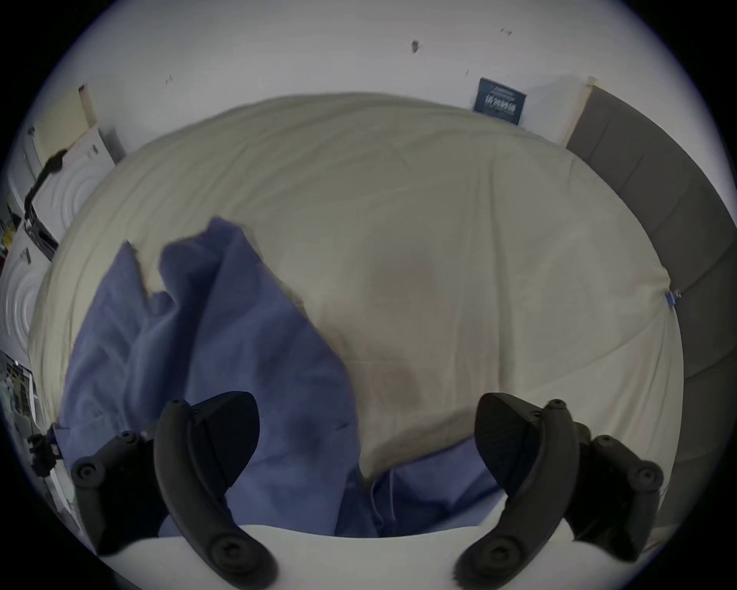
The spot at (418, 199) and the spot at (431, 280): which is further from the camera? Answer: The spot at (418, 199)
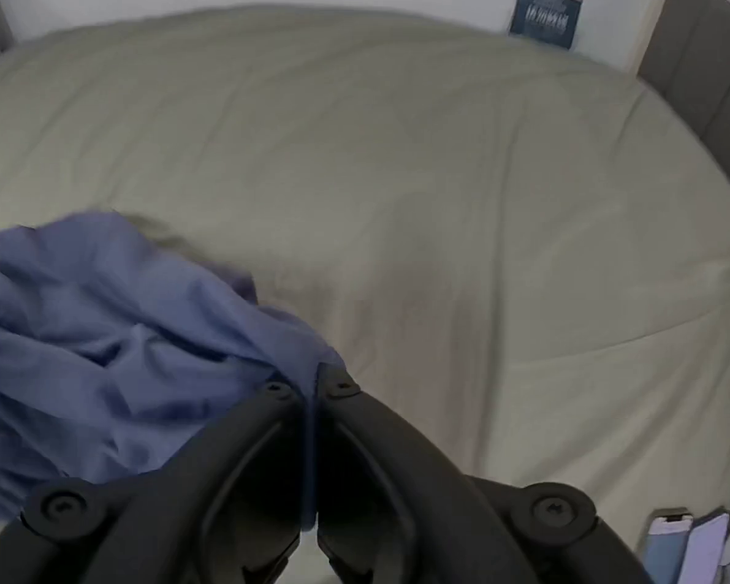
The spot at (51, 59) and the spot at (572, 209): which is further from the camera? Answer: The spot at (51, 59)
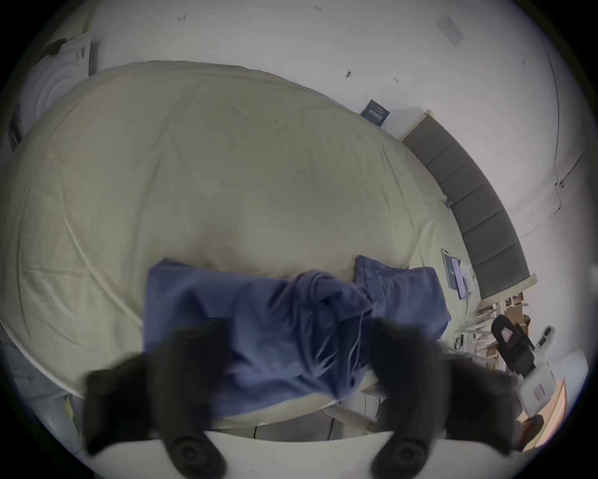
The spot at (163, 148) and the spot at (433, 226): which is further from the camera? Answer: The spot at (433, 226)
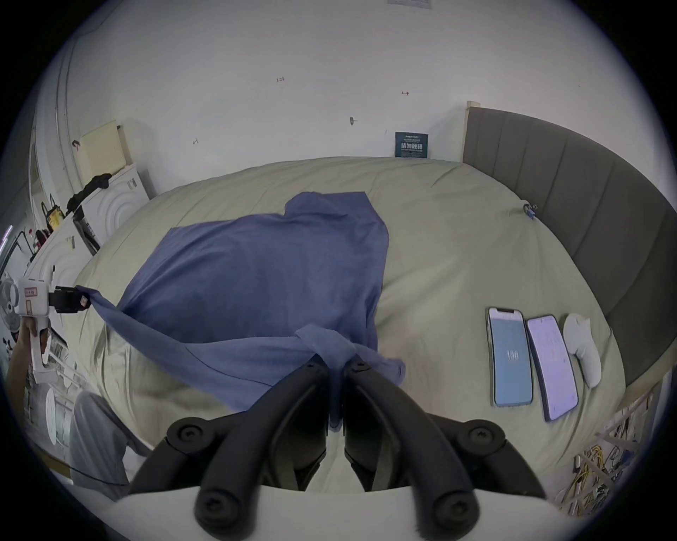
The spot at (369, 294) and the spot at (191, 263): which is further from the camera? Answer: The spot at (191, 263)
